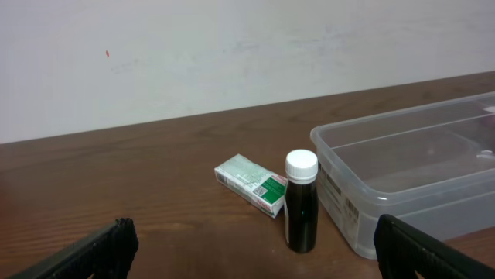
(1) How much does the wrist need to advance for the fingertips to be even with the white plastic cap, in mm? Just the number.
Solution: 125
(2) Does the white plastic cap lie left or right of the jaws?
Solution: right
